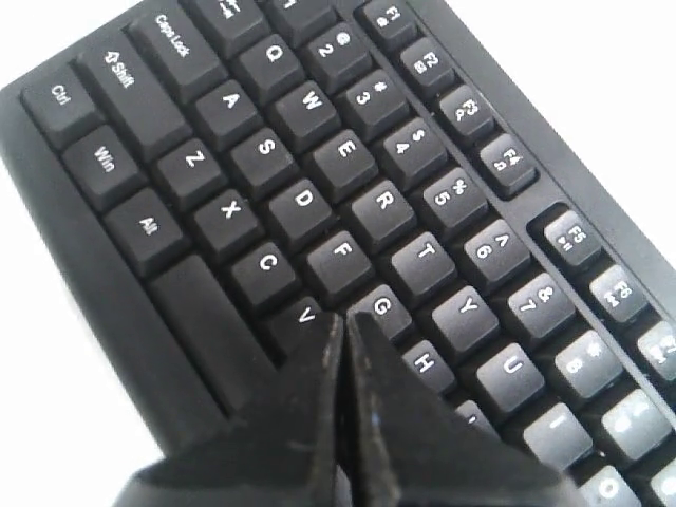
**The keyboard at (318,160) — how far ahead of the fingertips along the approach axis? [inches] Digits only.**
1.9

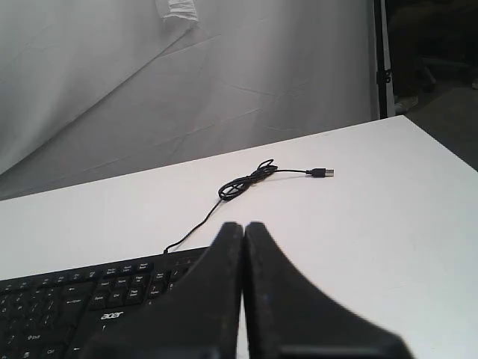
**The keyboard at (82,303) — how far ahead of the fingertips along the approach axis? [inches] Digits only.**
8.2

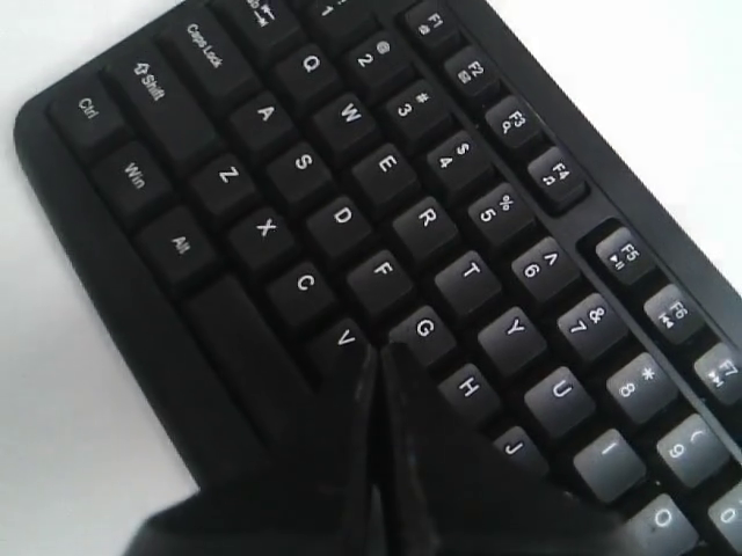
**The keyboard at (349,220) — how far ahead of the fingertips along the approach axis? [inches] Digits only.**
1.9

